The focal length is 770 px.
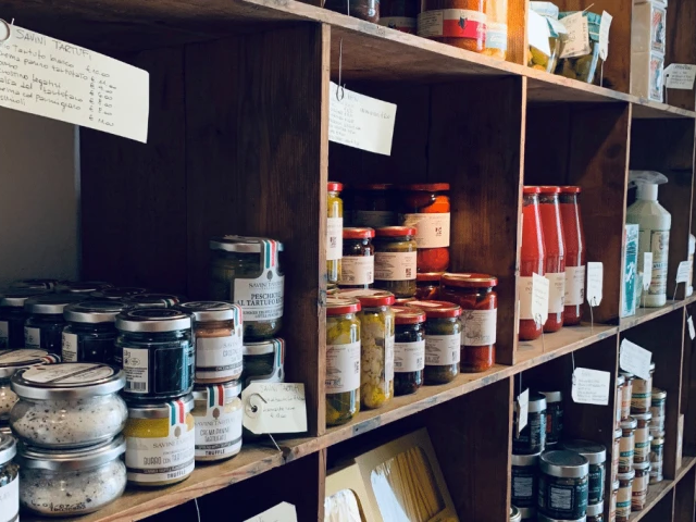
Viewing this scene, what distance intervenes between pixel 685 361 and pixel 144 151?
90.2 inches

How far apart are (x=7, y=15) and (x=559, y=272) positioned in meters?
1.36

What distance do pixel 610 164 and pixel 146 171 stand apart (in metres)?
1.29

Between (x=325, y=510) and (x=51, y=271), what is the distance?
65cm

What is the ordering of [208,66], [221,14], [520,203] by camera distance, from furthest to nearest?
[520,203] > [208,66] > [221,14]

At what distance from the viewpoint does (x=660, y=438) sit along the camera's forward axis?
2.56 meters

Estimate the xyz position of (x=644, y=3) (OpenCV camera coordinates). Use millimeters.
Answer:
(844, -732, 2195)

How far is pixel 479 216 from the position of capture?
160 centimetres

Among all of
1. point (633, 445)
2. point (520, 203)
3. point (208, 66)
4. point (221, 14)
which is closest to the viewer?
point (221, 14)

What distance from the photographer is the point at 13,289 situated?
3.88 feet

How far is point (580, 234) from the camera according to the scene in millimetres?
2015

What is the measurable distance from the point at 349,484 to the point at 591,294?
2.97 ft

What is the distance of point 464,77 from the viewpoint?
60.1 inches

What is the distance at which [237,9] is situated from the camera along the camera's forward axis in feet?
3.10

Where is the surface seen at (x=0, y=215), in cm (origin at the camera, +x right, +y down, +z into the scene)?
(-58, -8, 128)

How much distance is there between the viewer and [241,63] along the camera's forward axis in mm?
1110

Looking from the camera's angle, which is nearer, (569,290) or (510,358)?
(510,358)

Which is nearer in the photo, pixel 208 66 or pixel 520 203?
pixel 208 66

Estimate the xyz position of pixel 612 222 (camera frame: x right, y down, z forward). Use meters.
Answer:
(0.70, -0.10, 2.05)

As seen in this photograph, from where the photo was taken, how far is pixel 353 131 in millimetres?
1187

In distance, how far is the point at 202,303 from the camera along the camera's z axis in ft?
3.29

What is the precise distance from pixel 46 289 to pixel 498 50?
35.5 inches

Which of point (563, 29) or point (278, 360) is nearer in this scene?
point (278, 360)
